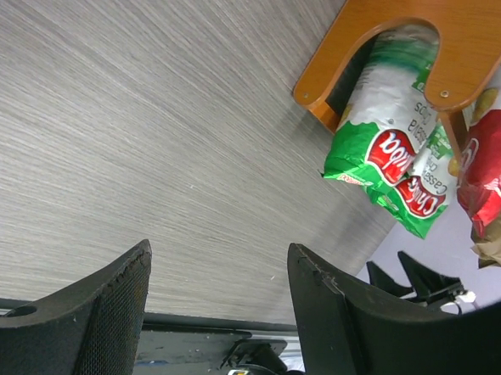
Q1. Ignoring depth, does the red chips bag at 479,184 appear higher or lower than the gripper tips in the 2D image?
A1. Higher

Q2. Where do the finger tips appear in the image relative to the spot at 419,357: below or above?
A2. Above

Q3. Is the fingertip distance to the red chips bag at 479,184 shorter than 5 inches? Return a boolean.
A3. False

